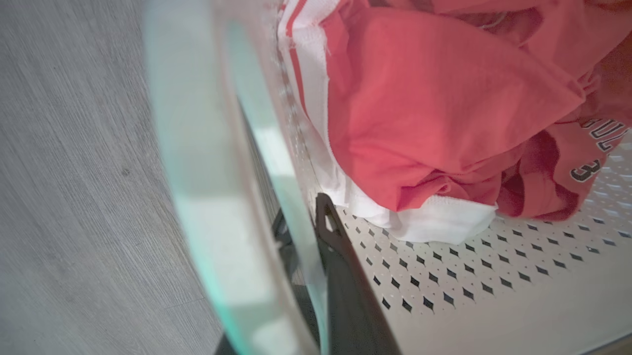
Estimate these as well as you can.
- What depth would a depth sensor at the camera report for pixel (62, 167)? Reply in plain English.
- I'd say 30 centimeters.
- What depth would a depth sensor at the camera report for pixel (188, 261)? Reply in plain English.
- I'd say 37 centimeters.
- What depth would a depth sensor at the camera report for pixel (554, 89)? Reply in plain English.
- I'd say 11 centimeters.
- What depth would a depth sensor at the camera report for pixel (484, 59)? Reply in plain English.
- I'd say 11 centimeters.
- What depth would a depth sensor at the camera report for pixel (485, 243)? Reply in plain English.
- I'd say 17 centimeters.
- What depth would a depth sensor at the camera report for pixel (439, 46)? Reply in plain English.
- I'd say 11 centimeters.
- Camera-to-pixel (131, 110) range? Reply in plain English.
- I'd estimate 29 centimeters.
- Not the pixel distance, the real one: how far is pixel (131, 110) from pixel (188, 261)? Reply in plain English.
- Roughly 23 centimeters in a straight line.
